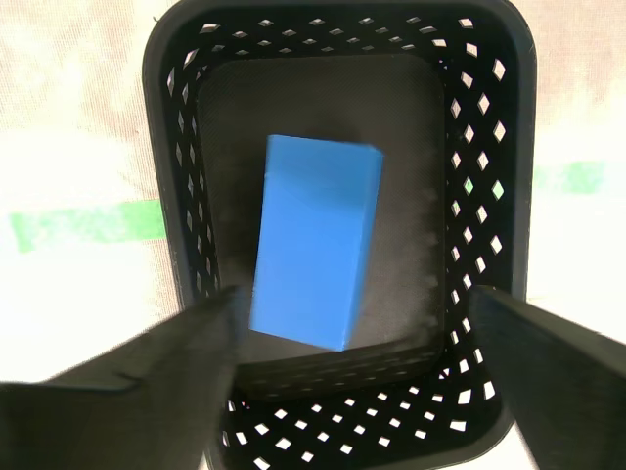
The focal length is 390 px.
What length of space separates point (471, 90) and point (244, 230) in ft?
0.41

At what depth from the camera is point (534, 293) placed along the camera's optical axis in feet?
0.76

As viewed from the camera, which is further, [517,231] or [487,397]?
[487,397]

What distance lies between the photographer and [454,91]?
0.602ft

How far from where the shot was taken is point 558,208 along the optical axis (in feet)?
0.72

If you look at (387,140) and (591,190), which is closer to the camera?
(387,140)

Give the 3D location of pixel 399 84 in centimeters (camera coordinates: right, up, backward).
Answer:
(3.8, 7.5, -18.7)

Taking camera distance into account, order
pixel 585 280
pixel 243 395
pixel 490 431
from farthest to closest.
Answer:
pixel 585 280 > pixel 243 395 > pixel 490 431

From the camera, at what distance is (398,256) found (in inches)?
8.14

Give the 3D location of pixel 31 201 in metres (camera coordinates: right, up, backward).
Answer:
(-0.131, 0.017, -0.170)

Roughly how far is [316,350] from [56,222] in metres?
0.14

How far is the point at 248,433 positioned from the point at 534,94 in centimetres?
19.3

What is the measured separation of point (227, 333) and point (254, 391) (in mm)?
136

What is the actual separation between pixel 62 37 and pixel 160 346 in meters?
0.16

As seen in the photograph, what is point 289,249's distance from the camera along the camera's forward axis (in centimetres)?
15.1

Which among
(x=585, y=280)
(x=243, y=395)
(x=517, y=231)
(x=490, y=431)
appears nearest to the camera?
(x=517, y=231)

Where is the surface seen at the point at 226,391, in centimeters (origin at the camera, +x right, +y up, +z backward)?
(-2.3, -3.6, -9.0)

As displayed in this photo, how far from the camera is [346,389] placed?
0.22 m

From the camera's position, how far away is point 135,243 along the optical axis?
18.2 centimetres

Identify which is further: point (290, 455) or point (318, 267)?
point (290, 455)

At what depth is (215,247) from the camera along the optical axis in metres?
0.19

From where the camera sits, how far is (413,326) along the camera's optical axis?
0.22 meters

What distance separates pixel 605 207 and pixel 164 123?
0.24 m
